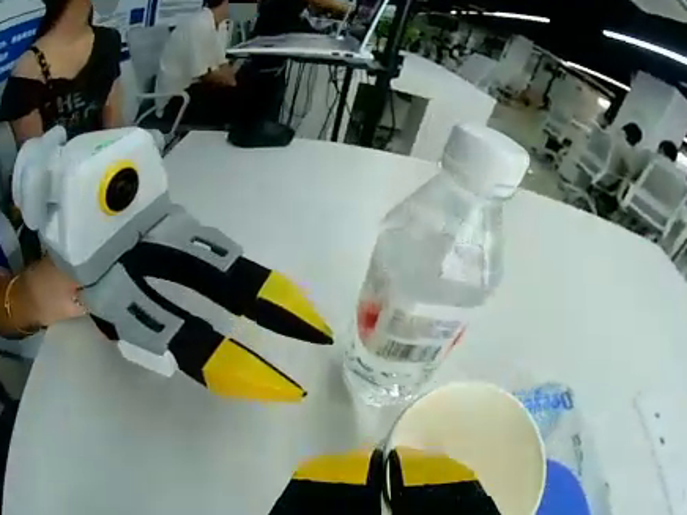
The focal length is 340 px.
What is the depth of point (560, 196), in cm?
289.0
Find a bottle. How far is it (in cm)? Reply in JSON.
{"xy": [437, 254], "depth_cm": 13.3}
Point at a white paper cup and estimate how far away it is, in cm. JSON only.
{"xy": [468, 421], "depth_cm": 13.8}
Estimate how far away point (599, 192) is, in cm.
257.4
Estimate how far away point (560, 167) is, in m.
3.221
